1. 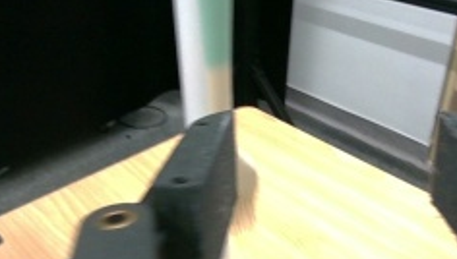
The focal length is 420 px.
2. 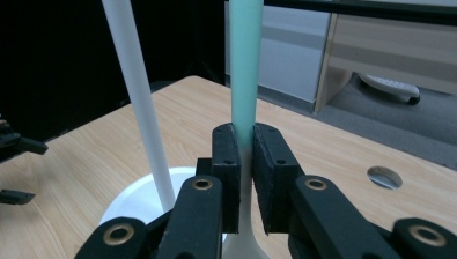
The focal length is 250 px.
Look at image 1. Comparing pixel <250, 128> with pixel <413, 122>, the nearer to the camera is pixel <250, 128>.
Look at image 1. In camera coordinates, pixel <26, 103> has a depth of 1.46 metres.
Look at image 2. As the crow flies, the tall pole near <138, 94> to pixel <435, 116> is 1.90 metres.
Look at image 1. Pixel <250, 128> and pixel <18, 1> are 0.95 metres apart.
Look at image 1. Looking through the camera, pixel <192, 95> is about 0.19 metres away.
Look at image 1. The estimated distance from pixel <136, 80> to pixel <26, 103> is 0.39 metres.
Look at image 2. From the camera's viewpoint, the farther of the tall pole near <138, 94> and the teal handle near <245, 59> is the tall pole.
